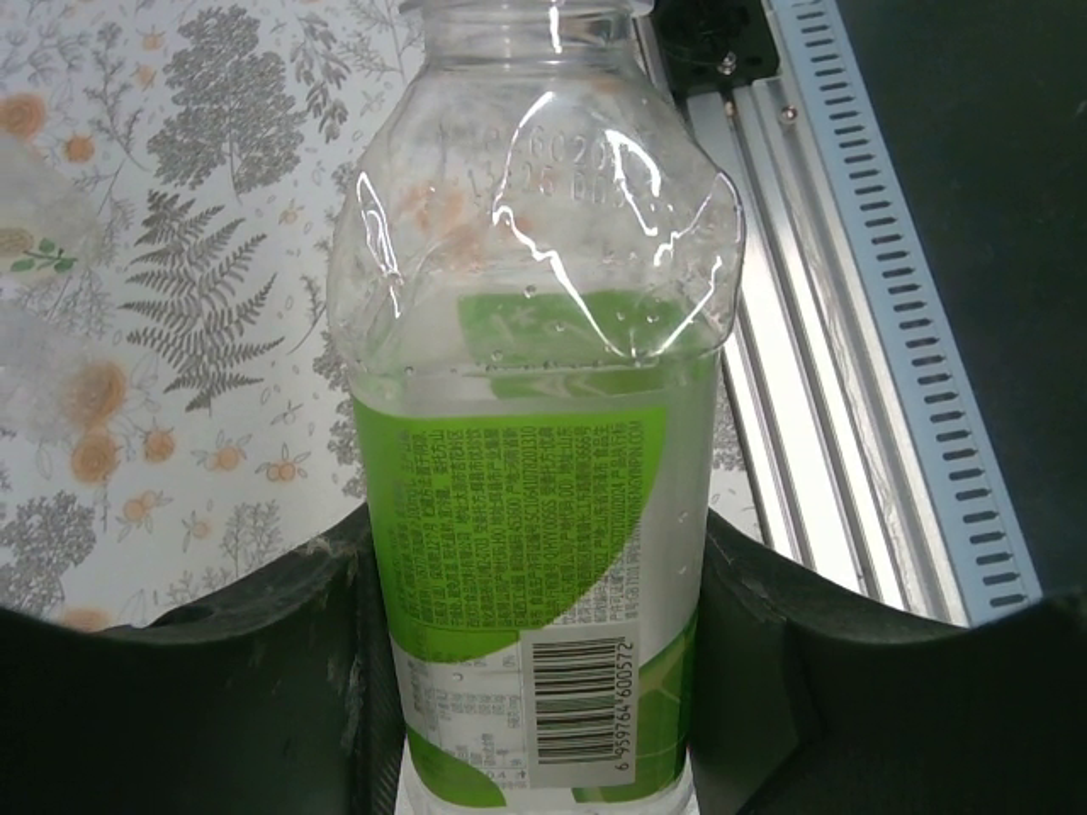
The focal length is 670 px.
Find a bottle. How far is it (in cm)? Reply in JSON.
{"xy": [534, 275], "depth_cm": 7.7}
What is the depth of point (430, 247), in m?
0.079
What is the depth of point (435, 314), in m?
0.078
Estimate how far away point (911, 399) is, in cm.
36.9
